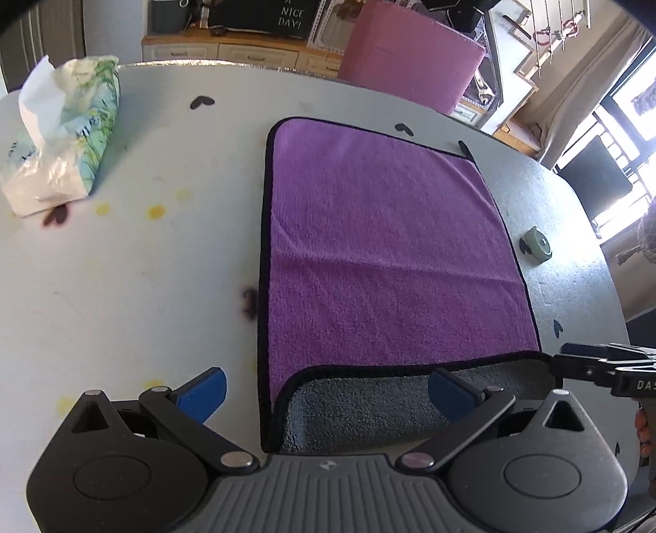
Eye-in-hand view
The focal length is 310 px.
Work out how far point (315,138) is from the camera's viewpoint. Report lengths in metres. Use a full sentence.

The camera is separated from point (315,138) by 0.292 metres.

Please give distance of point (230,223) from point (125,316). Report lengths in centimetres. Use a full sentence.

Going straight from point (230,223) to point (125,316) covers 10.8 centimetres.

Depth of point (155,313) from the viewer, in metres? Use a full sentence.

Measured from the camera, point (155,313) is 0.187 metres away.

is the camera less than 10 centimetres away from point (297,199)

no

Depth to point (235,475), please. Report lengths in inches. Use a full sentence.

The camera sees point (235,475) at a depth of 2.2 inches.

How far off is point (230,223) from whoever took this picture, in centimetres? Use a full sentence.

The estimated depth of point (230,223) from the camera is 23.0 centimetres.

